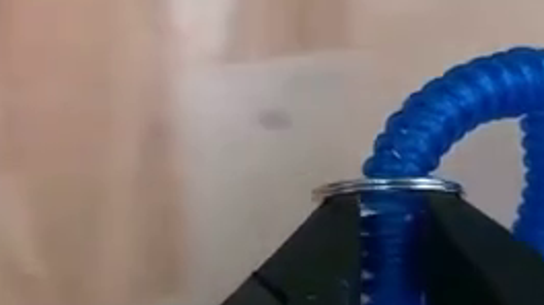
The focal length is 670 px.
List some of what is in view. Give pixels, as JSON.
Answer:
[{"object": "thin metal ring", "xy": [386, 184]}]

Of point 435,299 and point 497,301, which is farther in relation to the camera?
point 435,299

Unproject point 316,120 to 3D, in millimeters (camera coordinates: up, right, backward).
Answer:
(7, 10, -139)

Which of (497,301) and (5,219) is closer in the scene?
(497,301)

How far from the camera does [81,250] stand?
0.435 ft

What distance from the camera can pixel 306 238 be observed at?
0.09 meters

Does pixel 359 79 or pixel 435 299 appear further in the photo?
pixel 359 79

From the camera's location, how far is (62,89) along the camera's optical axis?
0.15 m

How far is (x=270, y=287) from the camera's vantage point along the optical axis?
0.241 ft

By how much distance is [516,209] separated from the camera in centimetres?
12.5

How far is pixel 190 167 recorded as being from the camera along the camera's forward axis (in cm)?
13.7

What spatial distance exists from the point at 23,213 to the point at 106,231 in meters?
0.02

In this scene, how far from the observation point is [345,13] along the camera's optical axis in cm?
15.0

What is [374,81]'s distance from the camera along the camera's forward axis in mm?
141

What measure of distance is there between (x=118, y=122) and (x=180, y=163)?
0.056ft

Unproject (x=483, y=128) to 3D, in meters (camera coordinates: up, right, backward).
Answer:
(0.005, 0.043, -0.133)

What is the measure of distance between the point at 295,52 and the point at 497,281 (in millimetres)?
84

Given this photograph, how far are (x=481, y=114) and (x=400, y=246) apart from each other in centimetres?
2.5
